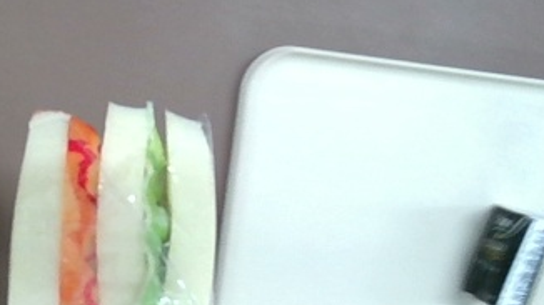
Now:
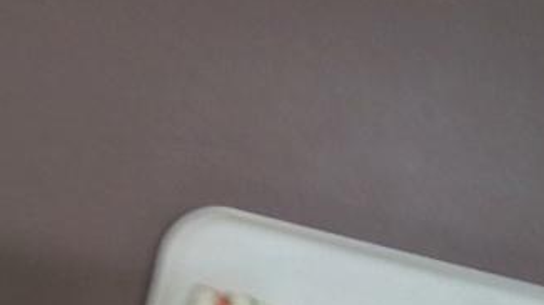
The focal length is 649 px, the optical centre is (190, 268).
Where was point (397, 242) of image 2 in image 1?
[428, 58]
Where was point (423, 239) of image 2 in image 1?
[448, 53]
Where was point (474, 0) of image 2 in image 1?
out of view
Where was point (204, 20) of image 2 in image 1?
out of view
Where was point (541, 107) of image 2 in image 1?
out of view
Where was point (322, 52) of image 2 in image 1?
out of view
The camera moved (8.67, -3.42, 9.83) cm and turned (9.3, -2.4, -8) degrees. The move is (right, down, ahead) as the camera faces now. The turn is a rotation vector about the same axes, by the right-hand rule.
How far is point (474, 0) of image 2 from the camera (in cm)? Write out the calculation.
In image 1: out of view, so can't triangulate
Depth ≈ 36.7 cm
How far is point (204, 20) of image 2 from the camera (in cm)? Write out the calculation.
In image 1: out of view, so can't triangulate
Depth ≈ 37.1 cm
